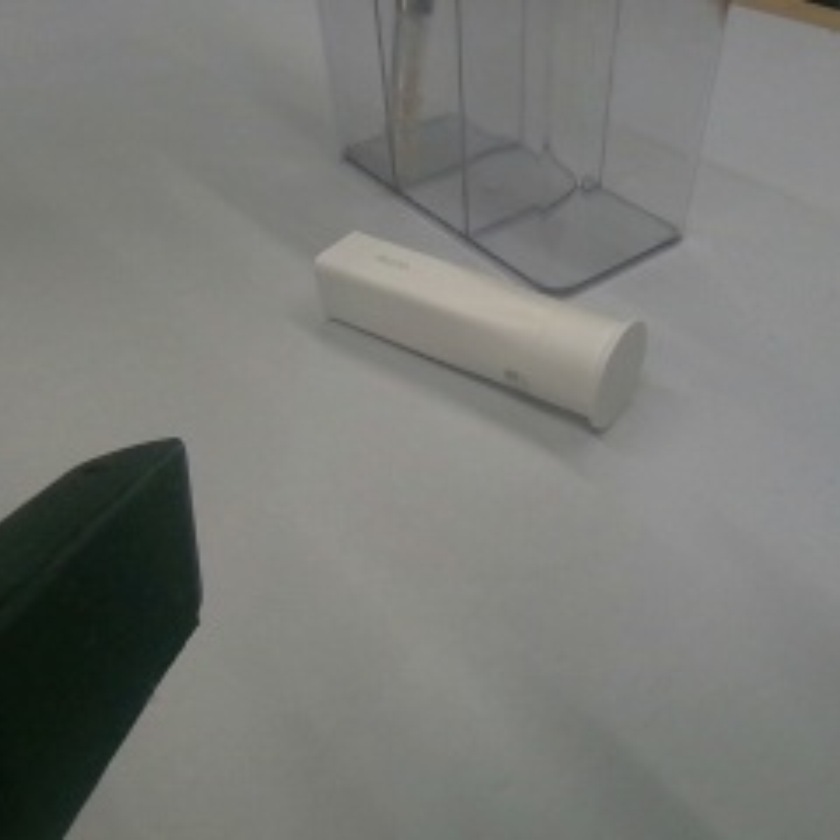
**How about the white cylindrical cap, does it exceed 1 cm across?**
Yes.

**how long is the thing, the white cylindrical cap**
9.0 cm.

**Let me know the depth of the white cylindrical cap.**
18.2 cm.

